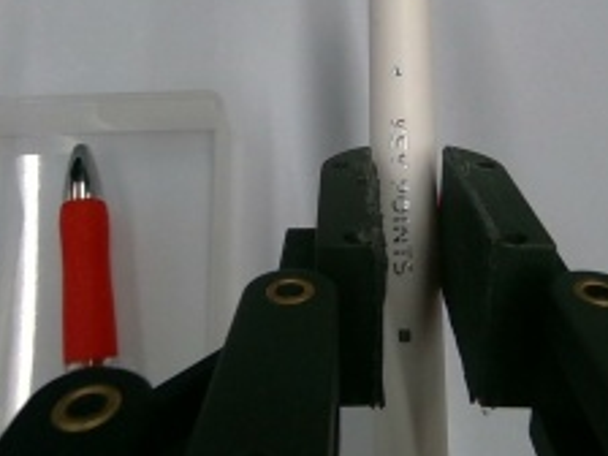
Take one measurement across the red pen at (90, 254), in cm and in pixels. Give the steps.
Physical span ~ 1.0 cm
Endpoints: (63, 255), (109, 254)
Span in pixels = sqrt((109 - 63)**2 + (255 - 254)**2) = 46 px
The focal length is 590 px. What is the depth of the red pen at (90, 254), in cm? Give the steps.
Depth = focal length * physical span / span in pixels = 590 * 1.0 / 46 = 12.8 cm
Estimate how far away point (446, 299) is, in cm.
9.1
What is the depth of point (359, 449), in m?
0.14
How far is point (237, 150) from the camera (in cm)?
16.3
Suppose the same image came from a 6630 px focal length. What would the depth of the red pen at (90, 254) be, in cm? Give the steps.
Depth = focal length * physical span / span in pixels = 6630 * 1.0 / 46 = 144.1 cm
